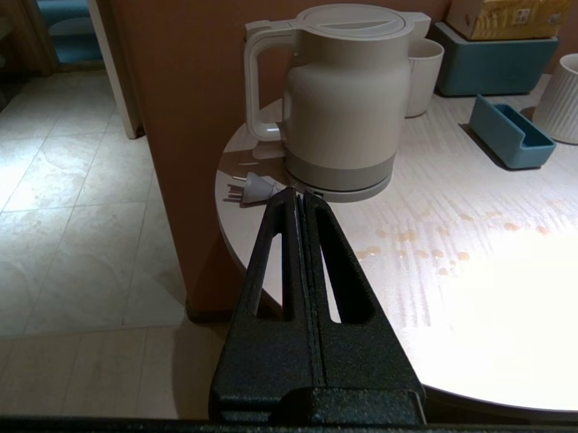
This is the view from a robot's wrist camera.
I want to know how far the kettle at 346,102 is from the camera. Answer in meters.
Maybe 0.404 m.

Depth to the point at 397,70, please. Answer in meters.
The point at 397,70 sits about 0.407 m away.

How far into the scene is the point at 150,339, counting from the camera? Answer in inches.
Close to 45.2 in.

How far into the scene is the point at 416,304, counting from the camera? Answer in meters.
0.378 m or so.

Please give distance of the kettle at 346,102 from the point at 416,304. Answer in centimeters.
Looks like 21.0 cm.

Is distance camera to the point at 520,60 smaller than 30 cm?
nope

